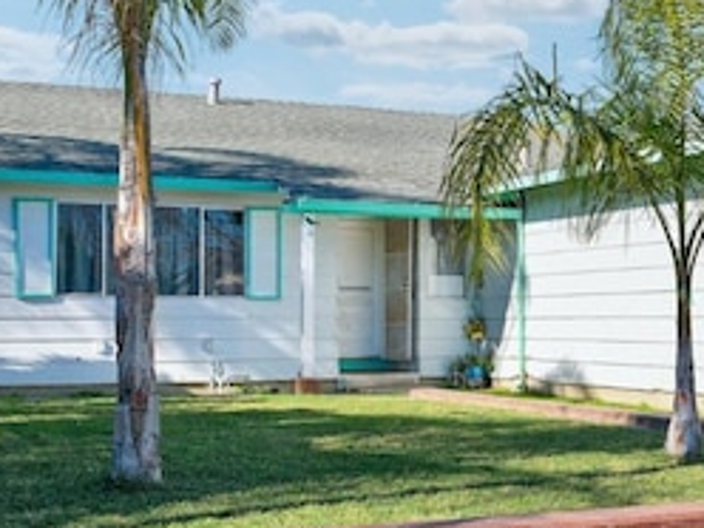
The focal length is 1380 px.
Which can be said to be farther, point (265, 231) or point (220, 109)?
point (220, 109)

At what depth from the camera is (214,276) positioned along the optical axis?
18317 mm

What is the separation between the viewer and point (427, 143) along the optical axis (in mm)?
22847

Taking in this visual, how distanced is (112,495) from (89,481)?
680 millimetres

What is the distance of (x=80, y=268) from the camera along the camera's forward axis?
1756 centimetres

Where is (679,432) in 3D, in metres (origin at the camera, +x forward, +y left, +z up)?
(9.38, -2.27, -1.17)

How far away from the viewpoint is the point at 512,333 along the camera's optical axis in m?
19.1

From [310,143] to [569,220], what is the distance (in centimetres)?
527

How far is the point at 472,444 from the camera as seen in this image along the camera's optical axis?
1070 centimetres

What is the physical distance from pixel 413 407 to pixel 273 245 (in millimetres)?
4406

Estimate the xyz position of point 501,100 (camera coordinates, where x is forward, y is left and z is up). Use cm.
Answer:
(921, -99, 109)

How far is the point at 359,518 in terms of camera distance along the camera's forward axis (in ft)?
22.5

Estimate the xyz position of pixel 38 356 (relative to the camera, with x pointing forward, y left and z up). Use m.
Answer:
(17.26, 3.71, -1.12)

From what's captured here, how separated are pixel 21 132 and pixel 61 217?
72.9 inches

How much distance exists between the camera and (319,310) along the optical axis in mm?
18726

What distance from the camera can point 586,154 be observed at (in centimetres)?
937

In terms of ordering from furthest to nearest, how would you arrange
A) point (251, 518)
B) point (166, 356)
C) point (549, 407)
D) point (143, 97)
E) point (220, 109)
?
point (220, 109) → point (166, 356) → point (549, 407) → point (143, 97) → point (251, 518)

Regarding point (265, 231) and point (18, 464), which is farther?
point (265, 231)

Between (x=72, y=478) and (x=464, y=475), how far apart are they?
93.8 inches

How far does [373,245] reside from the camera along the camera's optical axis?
66.0ft

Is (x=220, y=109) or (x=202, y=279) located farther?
(x=220, y=109)

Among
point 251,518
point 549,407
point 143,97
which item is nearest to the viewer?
point 251,518

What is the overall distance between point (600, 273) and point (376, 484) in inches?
370
